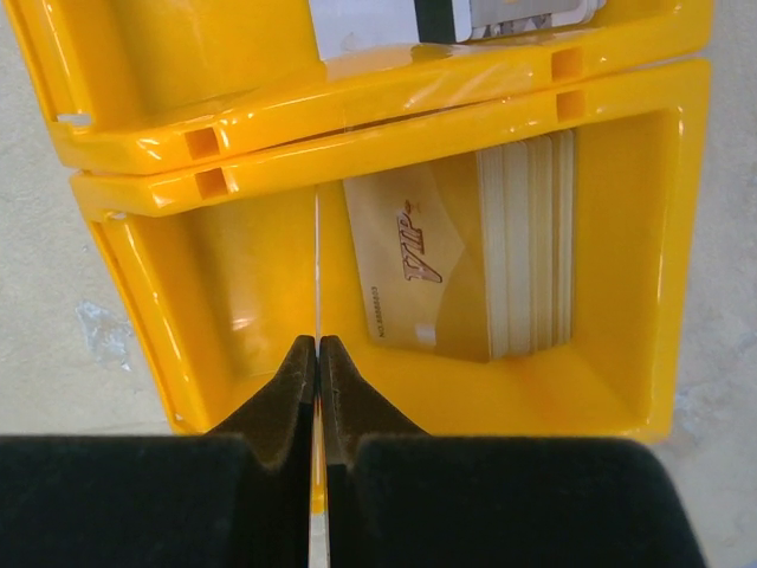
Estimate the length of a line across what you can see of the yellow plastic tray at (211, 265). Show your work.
True span ≈ 17.5 cm
Edge pixels: (144, 348), (688, 246)
Span in the image = sqrt((688 - 144)^2 + (348 - 246)^2) = 553 px
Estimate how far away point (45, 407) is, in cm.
24.4
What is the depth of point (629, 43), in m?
0.12
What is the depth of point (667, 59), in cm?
12.4
